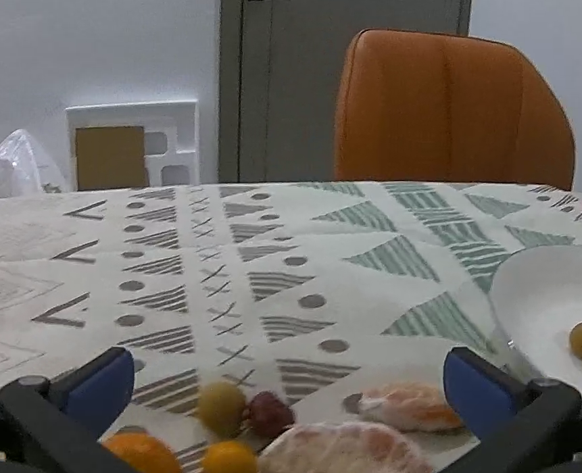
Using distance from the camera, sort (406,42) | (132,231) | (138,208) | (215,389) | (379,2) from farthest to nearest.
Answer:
(379,2), (406,42), (138,208), (132,231), (215,389)

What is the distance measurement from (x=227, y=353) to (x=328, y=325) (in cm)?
7.2

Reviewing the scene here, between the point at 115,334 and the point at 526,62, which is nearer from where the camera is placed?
the point at 115,334

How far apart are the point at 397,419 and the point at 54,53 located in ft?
5.42

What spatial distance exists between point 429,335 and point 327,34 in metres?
1.48

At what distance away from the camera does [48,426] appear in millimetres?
76

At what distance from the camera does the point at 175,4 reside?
1.48 metres

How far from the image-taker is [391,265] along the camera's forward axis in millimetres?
395

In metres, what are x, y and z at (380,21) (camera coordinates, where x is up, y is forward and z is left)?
(0.737, 1.604, -0.307)

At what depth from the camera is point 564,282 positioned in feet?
1.14

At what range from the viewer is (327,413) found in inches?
10.30

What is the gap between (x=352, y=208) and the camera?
0.49 m

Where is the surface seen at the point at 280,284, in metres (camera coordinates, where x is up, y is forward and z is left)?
(-0.034, 0.360, 0.007)

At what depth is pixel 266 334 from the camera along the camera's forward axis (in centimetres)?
31.2

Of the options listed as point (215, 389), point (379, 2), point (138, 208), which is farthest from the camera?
point (379, 2)

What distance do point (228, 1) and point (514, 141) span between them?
1081 millimetres

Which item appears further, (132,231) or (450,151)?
(450,151)

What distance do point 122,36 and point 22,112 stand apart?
0.44 m

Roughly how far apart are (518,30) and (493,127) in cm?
78.5

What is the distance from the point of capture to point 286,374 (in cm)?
28.1

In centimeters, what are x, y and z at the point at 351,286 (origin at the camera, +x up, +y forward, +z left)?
(-3.6, 36.2, -4.4)

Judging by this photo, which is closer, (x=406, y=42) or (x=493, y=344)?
(x=493, y=344)

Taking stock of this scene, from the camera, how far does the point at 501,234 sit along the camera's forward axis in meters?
0.45
